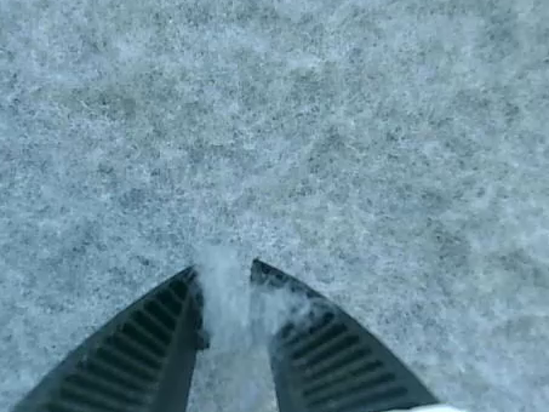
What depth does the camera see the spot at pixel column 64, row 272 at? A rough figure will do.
about 0.14 meters

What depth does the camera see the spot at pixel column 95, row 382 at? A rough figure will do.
about 0.09 meters

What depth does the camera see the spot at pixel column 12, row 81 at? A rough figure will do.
about 0.14 meters

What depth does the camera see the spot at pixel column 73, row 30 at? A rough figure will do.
about 0.14 meters

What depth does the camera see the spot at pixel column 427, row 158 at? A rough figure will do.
about 0.14 meters

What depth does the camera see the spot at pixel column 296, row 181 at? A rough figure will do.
about 0.14 meters

